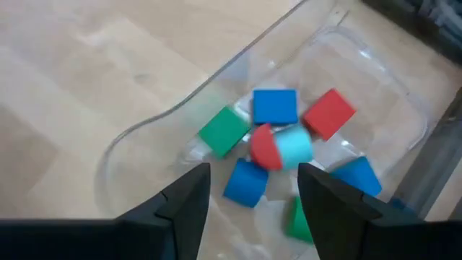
(1) After rotating this photo by 360 degrees, is the green cube at x=227, y=128 to the right or left of the red block at x=330, y=111?
Solution: Left.
(2) Pick the item nearer the photo's right edge: the red block at x=330, y=111 or the green cube at x=227, y=128?
Solution: The red block.
